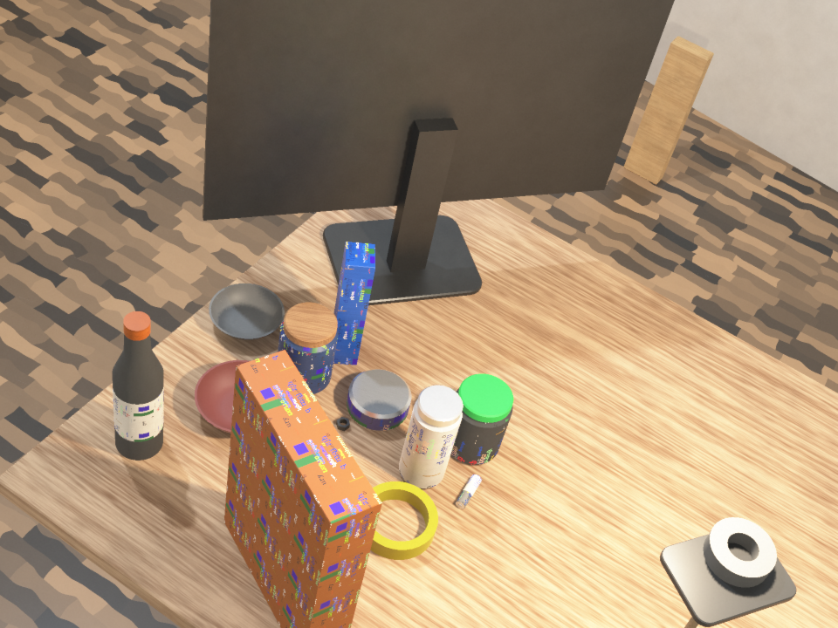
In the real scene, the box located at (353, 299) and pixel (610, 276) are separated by fifty centimetres, point to point.
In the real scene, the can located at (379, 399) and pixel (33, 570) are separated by one hundred eight centimetres, point to point.
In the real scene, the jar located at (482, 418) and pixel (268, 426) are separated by thirty-eight centimetres, point to point.
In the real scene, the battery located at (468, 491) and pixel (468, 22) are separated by sixty centimetres, point to point.
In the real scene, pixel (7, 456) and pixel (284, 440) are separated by one hundred forty-eight centimetres, point to point.
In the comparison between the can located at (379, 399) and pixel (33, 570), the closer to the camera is the can located at (379, 399).
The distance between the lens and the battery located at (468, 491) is one hundred fifty-one centimetres.
